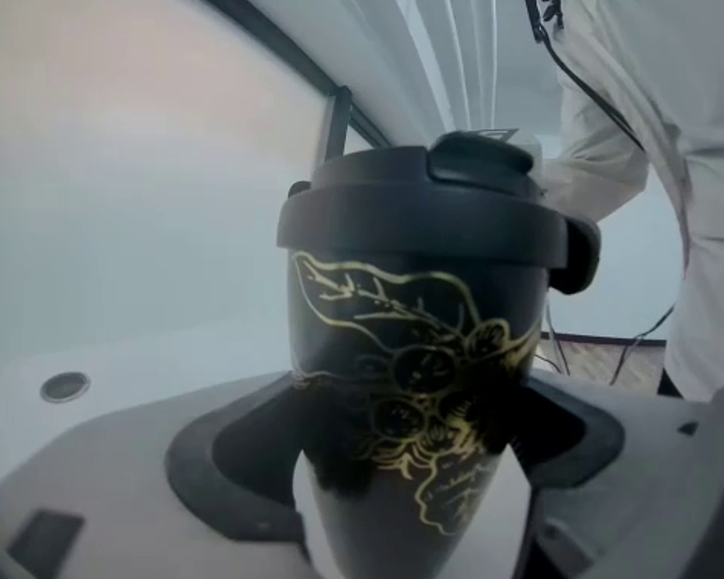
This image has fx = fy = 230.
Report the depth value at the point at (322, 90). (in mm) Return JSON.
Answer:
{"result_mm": 967}
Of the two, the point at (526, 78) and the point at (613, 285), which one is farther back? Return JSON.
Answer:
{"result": "point at (613, 285)"}
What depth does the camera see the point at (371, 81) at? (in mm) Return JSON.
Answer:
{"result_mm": 926}
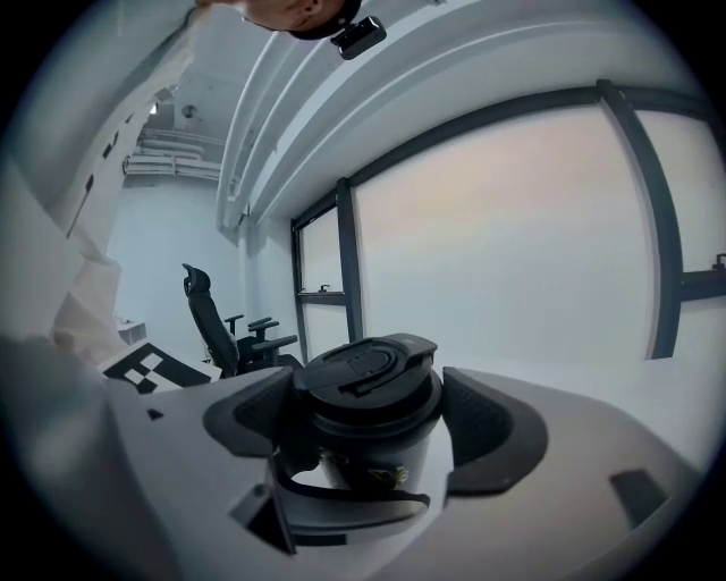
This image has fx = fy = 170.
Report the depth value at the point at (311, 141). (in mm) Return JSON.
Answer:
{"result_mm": 1001}
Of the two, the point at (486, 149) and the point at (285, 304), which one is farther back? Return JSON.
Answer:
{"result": "point at (285, 304)"}
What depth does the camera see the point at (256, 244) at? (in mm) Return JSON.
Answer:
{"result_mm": 2224}
